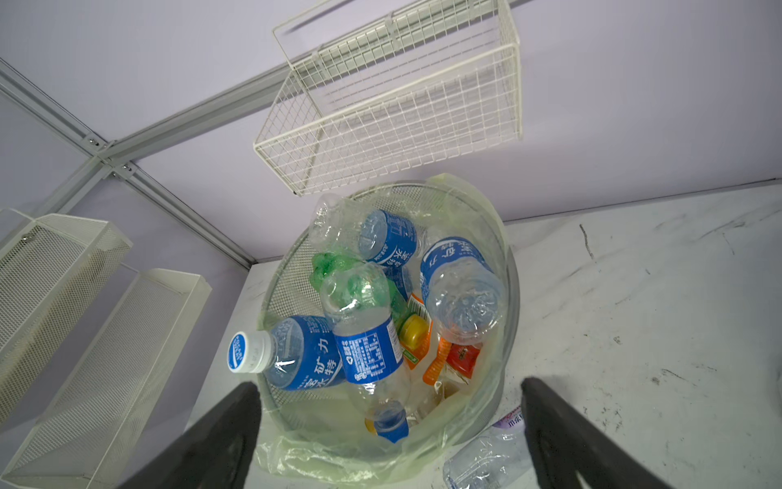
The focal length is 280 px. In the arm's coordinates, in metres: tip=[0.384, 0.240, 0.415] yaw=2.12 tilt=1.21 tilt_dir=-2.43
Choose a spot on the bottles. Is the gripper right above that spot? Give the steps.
Bottles: at (365, 351)
Spot straight below the gripper: (455, 435)
Error right in the image ≈ -0.065 m
Error up in the image ≈ 0.059 m
Image right, in the arm's axes = (cos(yaw), sin(yaw)) = (cos(2.12), sin(2.12)) = (-0.522, 0.853)
Image up, in the arm's axes = (-sin(yaw), cos(yaw)) = (-0.853, -0.522)
Move = error right · image right + error up · image up = -0.065 · (-0.522, 0.853) + 0.059 · (-0.853, -0.522) = (-0.016, -0.086) m
Target = tip + move = (0.384, 0.240) + (-0.016, -0.086) = (0.368, 0.154) m
Distance to move = √((-0.016)² + (-0.086)²) = 0.087 m
Lined up (within 0.02 m)? 0.087 ≥ 0.02, so no
